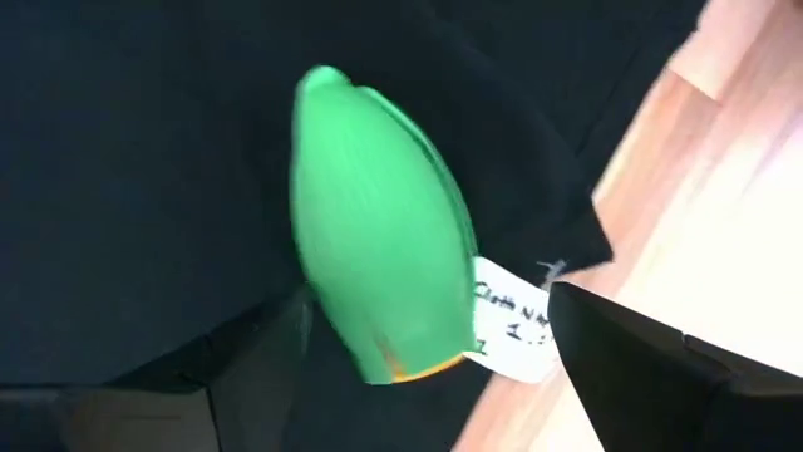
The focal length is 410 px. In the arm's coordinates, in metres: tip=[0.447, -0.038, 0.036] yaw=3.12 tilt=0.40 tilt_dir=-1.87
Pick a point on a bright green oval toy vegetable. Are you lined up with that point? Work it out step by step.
Bright green oval toy vegetable: at (377, 270)
Spot straight below the gripper: (434, 297)
Error right in the picture ≈ -0.016 m
Error up in the picture ≈ 0.008 m
Picture right, in the arm's axes = (cos(yaw), sin(yaw)) = (cos(3.12), sin(3.12)) = (-1.000, 0.022)
Picture up, in the arm's axes = (-sin(yaw), cos(yaw)) = (-0.022, -1.000)
Move = error right × picture right + error up × picture up = -0.016 × (-1.000, 0.022) + 0.008 × (-0.022, -1.000) = (0.016, -0.008) m
Target = tip + move = (0.447, -0.038) + (0.016, -0.008) = (0.463, -0.046) m
Length of the move = √(0.016² + (-0.008)²) = 0.018 m
Lined up (within 0.02 m)? 0.018 < 0.02, so yes
